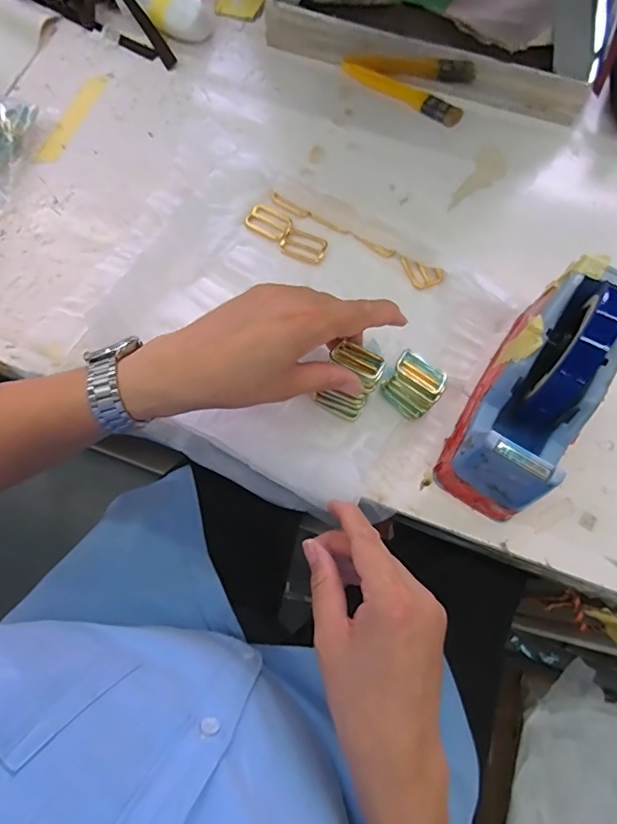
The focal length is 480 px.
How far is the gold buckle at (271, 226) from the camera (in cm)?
48.4
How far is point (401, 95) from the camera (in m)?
0.54
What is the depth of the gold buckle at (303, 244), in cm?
47.5
